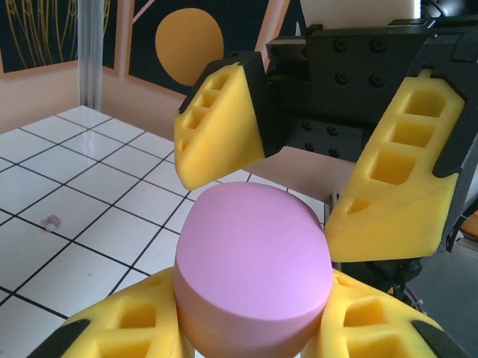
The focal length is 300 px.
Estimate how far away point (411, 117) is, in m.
0.090
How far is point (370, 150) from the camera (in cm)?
9.2
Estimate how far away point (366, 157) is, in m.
0.091
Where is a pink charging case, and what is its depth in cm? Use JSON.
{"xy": [252, 280], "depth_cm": 6.3}
